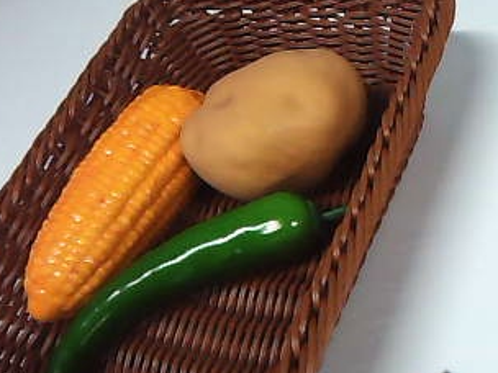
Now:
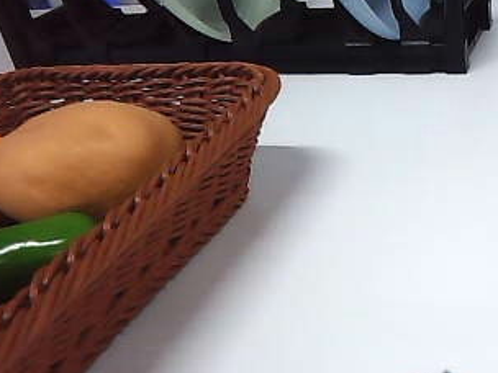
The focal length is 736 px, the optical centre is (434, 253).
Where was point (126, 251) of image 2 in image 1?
[354, 265]
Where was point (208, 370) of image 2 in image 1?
[433, 349]
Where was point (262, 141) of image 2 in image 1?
hidden
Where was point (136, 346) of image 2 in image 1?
[360, 316]
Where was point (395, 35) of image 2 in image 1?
out of view
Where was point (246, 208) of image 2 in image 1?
[425, 128]
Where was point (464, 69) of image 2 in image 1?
out of view
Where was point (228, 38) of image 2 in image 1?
out of view
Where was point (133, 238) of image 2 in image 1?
[357, 251]
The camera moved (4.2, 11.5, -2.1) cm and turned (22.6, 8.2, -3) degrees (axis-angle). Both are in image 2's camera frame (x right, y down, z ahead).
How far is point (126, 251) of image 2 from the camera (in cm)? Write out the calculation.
Same point in image 1: (354, 265)
Lens distortion: small
Without the rotation = (354, 265) rotated by (-22.6, -8.2, 3) degrees = (222, 571)
Disparity in y = 571 - 251 = 320 px
Pixels from centre = 571 - 253 = 318 px
Depth = (focal length * move down - pixels from centre * move ahead) / disparity = (736 * 11.5 - 318 * (-2.1)) / 320 = (8464 - (-667.8)) / 320 = 9131.8 / 320 = 28.5 cm
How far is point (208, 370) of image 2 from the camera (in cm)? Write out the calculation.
Same point in image 1: (433, 349)
Lens distortion: small
Without the rotation = (433, 349) rotated by (-22.6, -8.2, 3) degrees = (303, 679)
Disparity in y = 679 - 370 = 309 px
Pixels from centre = 679 - 253 = 426 px
Depth = (focal length * move down - pixels from centre * move ahead) / disparity = (736 * 11.5 - 426 * (-2.1)) / 309 = (8464 - (-894.6)) / 309 = 9358.6 / 309 = 30.3 cm
